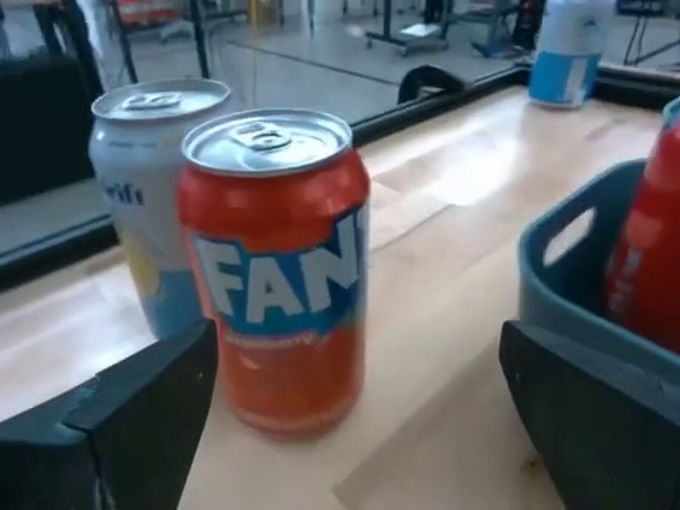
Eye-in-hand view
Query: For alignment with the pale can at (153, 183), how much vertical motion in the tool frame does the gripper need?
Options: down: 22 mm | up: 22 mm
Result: up: 22 mm
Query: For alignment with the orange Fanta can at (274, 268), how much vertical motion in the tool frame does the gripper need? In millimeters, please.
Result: up: 6 mm
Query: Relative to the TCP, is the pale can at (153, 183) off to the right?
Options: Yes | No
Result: No
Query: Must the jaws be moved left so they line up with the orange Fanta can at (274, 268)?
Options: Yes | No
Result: Yes
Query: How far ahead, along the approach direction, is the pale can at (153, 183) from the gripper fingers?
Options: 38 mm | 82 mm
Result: 82 mm
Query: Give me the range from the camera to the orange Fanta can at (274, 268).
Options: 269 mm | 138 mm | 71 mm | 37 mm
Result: 138 mm
